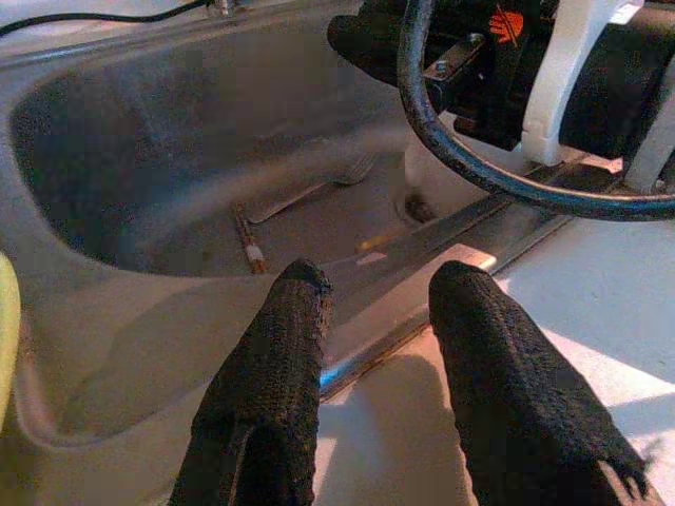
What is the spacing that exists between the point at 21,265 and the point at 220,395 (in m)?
0.14

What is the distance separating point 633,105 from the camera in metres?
0.12

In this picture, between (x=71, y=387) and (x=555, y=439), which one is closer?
(x=555, y=439)

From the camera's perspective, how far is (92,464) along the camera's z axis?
92 millimetres

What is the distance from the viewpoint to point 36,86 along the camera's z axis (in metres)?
0.32

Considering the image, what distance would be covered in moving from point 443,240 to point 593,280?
1.88 inches

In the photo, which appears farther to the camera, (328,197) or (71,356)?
(328,197)

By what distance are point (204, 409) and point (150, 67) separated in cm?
41.1

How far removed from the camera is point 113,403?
10.6cm

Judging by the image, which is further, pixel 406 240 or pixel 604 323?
pixel 406 240

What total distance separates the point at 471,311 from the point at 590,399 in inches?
0.90

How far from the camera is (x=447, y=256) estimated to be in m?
0.13

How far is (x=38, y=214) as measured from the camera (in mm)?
188

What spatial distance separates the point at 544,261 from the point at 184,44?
0.40m

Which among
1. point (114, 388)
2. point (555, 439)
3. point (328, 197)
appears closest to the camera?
point (555, 439)

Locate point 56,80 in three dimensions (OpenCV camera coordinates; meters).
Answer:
(-0.225, -0.140, 0.337)

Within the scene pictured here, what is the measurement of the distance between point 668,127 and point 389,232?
0.34 metres

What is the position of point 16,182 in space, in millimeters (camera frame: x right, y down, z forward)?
(-161, -37, 212)

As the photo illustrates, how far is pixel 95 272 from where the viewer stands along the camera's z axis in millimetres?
147

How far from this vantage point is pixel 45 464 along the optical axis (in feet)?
0.30

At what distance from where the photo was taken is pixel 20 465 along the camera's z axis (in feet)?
0.30

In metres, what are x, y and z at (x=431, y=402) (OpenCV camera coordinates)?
(0.022, 0.035, 0.102)

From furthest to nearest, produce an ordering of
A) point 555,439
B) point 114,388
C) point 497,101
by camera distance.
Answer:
point 497,101, point 114,388, point 555,439
